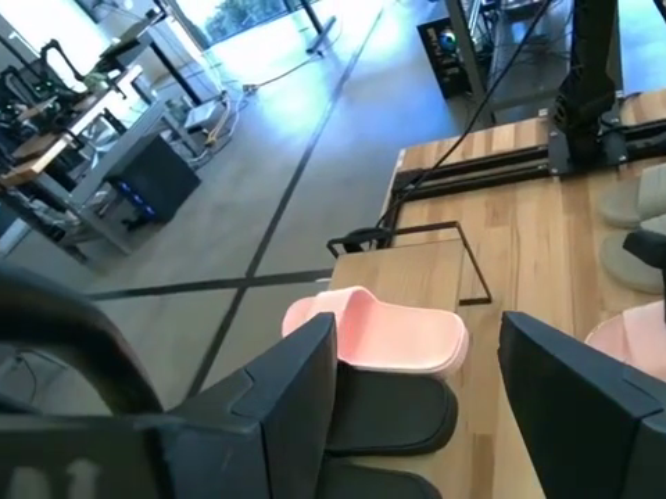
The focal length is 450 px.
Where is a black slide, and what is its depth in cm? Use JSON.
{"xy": [396, 409], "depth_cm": 44.7}
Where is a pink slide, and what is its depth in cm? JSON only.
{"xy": [398, 338], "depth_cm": 50.6}
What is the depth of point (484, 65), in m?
2.60
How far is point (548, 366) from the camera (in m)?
0.08
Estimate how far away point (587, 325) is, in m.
0.61
